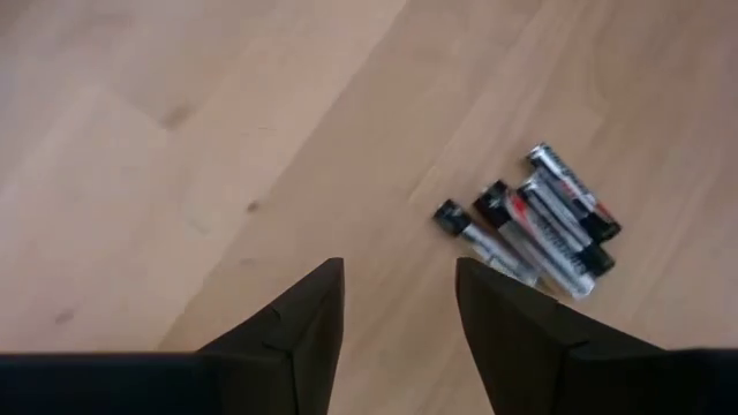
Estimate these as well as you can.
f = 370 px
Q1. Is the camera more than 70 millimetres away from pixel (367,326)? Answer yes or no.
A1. Yes.

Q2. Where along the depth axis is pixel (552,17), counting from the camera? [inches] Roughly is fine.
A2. 6 inches.

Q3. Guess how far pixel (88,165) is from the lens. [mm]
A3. 153 millimetres.

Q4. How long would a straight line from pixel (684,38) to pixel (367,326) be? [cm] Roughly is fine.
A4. 17 centimetres.

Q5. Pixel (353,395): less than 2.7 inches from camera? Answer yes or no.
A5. No.

